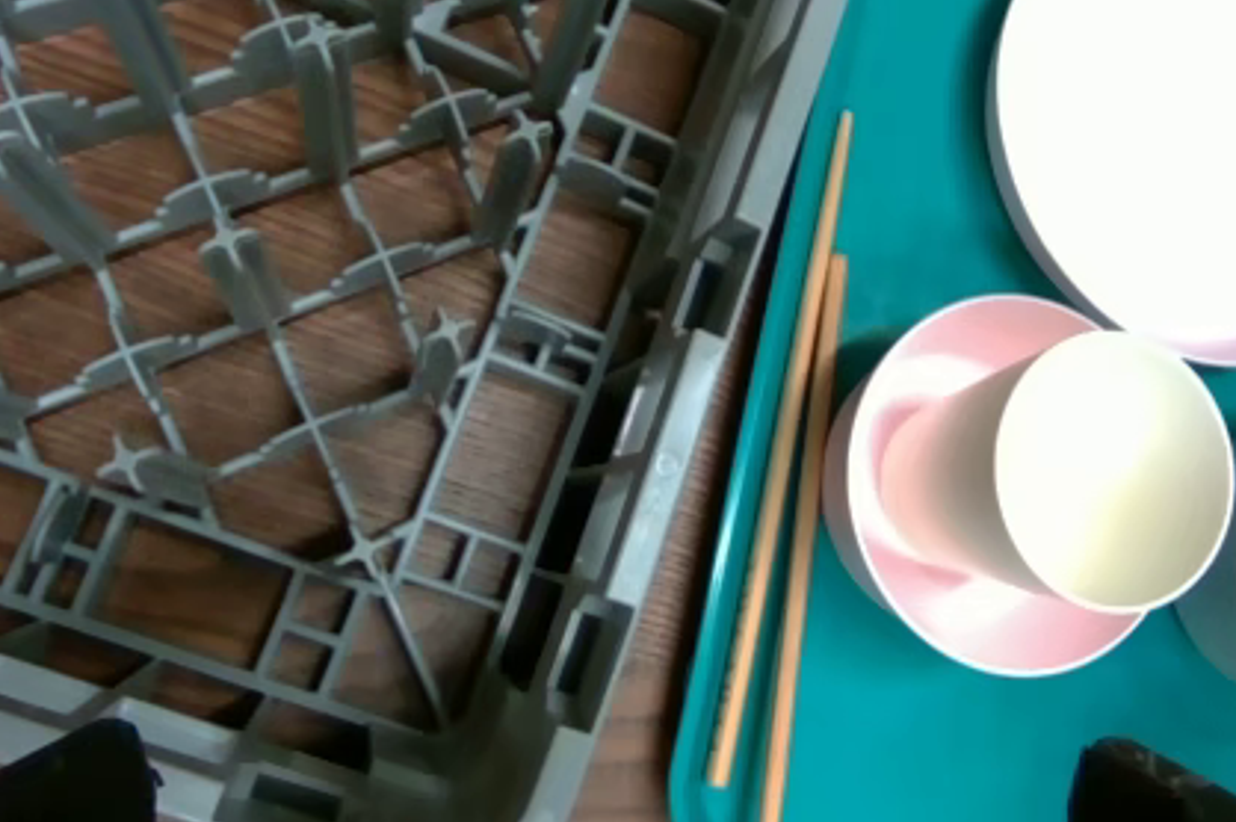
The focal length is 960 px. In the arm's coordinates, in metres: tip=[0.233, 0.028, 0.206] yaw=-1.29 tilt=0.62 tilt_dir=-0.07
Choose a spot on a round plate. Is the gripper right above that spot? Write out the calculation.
Round plate: at (1193, 137)
Where the gripper would land: (447, 621)
Gap right in the picture ~ 0.288 m
Gap up in the picture ~ 0.189 m
Picture right, in the arm's axes = (cos(yaw), sin(yaw)) = (cos(-1.29), sin(-1.29)) = (0.277, -0.961)
Picture up, in the arm's axes = (-sin(yaw), cos(yaw)) = (0.961, 0.277)
Move = gap right * picture right + gap up * picture up = 0.288 * (0.277, -0.961) + 0.189 * (0.961, 0.277) = (0.261, -0.224) m
New position = tip + move = (0.233, 0.028) + (0.261, -0.224) = (0.494, -0.196) m
Length of the move = sqrt(0.261**2 + (-0.224)**2) = 0.344 m
Lined up (within 0.02 m)? 0.344 >= 0.02, so no
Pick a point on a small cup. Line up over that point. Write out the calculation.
Small cup: at (1057, 477)
Where the gripper would land: (447, 621)
Gap right in the picture ~ 0.156 m
Gap up in the picture ~ 0.043 m
Picture right, in the arm's axes = (cos(yaw), sin(yaw)) = (cos(-1.29), sin(-1.29)) = (0.277, -0.961)
Picture up, in the arm's axes = (-sin(yaw), cos(yaw)) = (0.961, 0.277)
Move = gap right * picture right + gap up * picture up = 0.156 * (0.277, -0.961) + 0.043 * (0.961, 0.277) = (0.085, -0.138) m
New position = tip + move = (0.233, 0.028) + (0.085, -0.138) = (0.318, -0.110) m
Length of the move = sqrt(0.085**2 + (-0.138)**2) = 0.162 m
Lined up already (within 0.02 m)? 0.162 >= 0.02, so no
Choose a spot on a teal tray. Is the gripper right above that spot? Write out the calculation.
Teal tray: at (938, 746)
Where the gripper would land: (447, 621)
Gap right in the picture ~ 0.171 m
Gap up in the picture ~ -0.044 m
Picture right, in the arm's axes = (cos(yaw), sin(yaw)) = (cos(-1.29), sin(-1.29)) = (0.277, -0.961)
Picture up, in the arm's axes = (-sin(yaw), cos(yaw)) = (0.961, 0.277)
Move = gap right * picture right + gap up * picture up = 0.171 * (0.277, -0.961) + (-0.044) * (0.961, 0.277) = (0.005, -0.177) m
New position = tip + move = (0.233, 0.028) + (0.005, -0.177) = (0.238, -0.149) m
Length of the move = sqrt(0.005**2 + (-0.177)**2) = 0.177 m
Lined up (within 0.02 m)? 0.177 >= 0.02, so no
